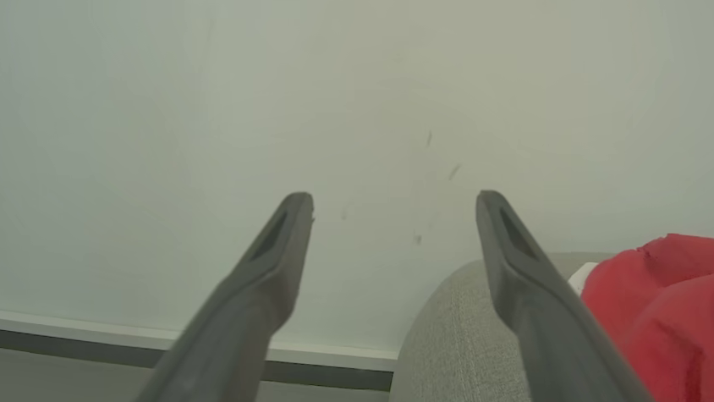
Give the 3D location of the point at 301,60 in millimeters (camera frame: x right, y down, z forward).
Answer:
(-56, -143, 421)

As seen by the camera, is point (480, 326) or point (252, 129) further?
point (252, 129)

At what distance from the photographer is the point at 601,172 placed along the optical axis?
41.9 cm

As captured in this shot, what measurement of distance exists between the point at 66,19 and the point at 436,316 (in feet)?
1.54

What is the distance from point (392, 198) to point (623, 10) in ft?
0.99

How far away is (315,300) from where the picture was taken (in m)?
0.54

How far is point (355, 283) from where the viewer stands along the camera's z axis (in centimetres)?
51.9

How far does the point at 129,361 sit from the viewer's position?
61.4cm

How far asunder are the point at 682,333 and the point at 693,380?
1.8cm

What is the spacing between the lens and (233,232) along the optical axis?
1.684ft

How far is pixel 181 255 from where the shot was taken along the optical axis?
536 millimetres

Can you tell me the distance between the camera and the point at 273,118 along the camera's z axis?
45.0 cm

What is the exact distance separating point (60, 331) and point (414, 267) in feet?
1.62

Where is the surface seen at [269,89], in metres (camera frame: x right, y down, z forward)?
(-0.091, -0.117, 0.438)

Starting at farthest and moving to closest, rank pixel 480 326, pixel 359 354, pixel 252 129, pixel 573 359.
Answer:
pixel 359 354
pixel 252 129
pixel 480 326
pixel 573 359

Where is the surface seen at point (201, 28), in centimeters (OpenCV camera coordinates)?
(-15.4, -17.3, 42.3)

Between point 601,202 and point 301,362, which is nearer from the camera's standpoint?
point 601,202

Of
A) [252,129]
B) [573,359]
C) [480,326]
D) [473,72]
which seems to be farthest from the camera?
[252,129]

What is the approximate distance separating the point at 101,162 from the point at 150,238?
103mm

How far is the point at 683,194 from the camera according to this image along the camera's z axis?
1.361ft

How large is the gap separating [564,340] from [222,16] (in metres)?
0.44

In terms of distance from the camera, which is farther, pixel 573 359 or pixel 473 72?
pixel 473 72

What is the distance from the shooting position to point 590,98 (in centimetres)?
39.1
